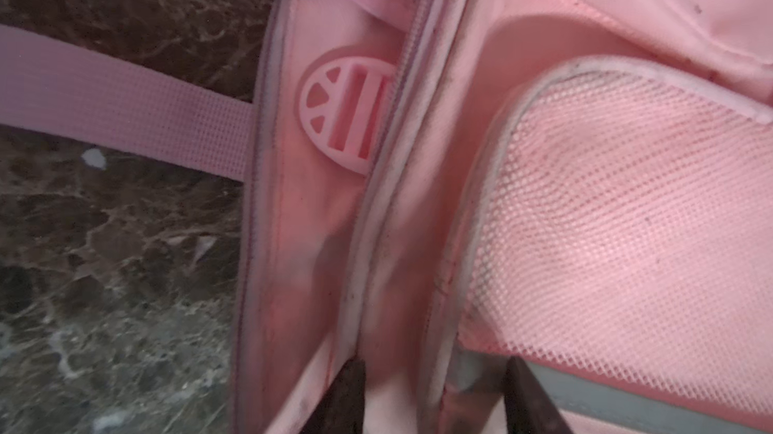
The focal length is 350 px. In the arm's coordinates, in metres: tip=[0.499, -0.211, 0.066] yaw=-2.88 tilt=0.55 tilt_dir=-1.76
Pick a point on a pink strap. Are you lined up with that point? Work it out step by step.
Pink strap: at (92, 97)
Spot straight below the gripper: (428, 378)
Offset right in the image ≈ -0.101 m
Offset up in the image ≈ 0.076 m
Image right, in the arm's axes = (cos(yaw), sin(yaw)) = (cos(-2.88), sin(-2.88)) = (-0.966, -0.259)
Image up, in the arm's axes = (-sin(yaw), cos(yaw)) = (0.259, -0.966)
Move = offset right · image right + offset up · image up = -0.101 · (-0.966, -0.259) + 0.076 · (0.259, -0.966) = (0.117, -0.047) m
Target = tip + move = (0.499, -0.211) + (0.117, -0.047) = (0.616, -0.258) m
Distance to move = √(0.117² + (-0.047)²) = 0.126 m
Lined up (within 0.02 m)? 0.126 ≥ 0.02, so no
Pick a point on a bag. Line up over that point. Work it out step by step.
Bag: at (645, 227)
Spot straight below the gripper: (428, 378)
Offset right in the image ≈ 0.060 m
Offset up in the image ≈ 0.037 m
Image right, in the arm's axes = (cos(yaw), sin(yaw)) = (cos(-2.88), sin(-2.88)) = (-0.966, -0.259)
Image up, in the arm's axes = (-sin(yaw), cos(yaw)) = (0.259, -0.966)
Move = offset right · image right + offset up · image up = 0.060 · (-0.966, -0.259) + 0.037 · (0.259, -0.966) = (-0.048, -0.051) m
Target = tip + move = (0.499, -0.211) + (-0.048, -0.051) = (0.451, -0.262) m
Distance to move = √((-0.048)² + (-0.051)²) = 0.070 m
Lined up before the move (within 0.02 m)? 0.070 ≥ 0.02, so no
